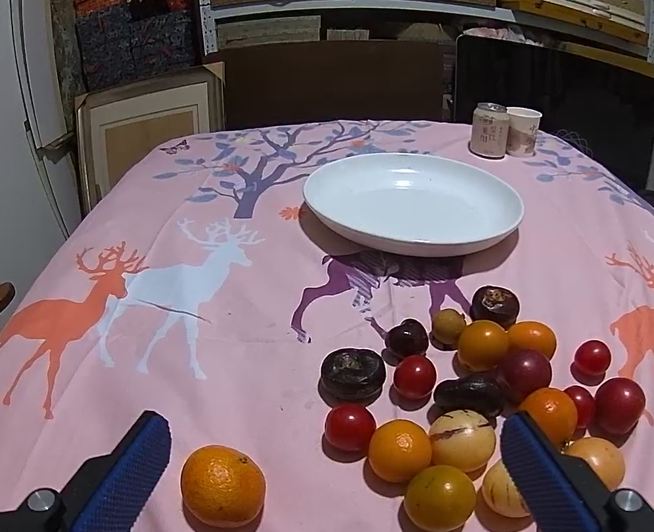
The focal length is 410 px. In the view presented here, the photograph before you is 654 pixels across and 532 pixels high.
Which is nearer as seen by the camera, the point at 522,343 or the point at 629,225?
the point at 522,343

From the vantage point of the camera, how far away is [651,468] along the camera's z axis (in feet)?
0.589

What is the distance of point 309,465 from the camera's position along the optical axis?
0.723 ft

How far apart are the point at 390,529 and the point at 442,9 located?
1.599 meters

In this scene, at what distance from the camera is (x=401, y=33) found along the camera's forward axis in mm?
1387

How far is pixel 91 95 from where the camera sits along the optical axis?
1368 millimetres

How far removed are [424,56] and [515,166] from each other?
0.956m

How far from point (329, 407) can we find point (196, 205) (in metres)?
0.355

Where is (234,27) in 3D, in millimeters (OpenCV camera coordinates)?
(-353, -926, 1336)

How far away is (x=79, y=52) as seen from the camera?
4.440 ft

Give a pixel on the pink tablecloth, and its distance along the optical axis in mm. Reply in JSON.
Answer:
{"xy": [223, 344], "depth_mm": 307}

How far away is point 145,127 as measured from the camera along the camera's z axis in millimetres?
1391

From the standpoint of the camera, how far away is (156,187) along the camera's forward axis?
0.572 metres

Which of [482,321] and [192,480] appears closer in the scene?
[192,480]

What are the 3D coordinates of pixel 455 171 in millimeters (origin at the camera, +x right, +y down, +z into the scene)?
(176, -133, 531)

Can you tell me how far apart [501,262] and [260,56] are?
4.314 feet

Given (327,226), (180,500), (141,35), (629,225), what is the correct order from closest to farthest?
(180,500)
(327,226)
(629,225)
(141,35)

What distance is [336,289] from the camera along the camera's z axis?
0.364m
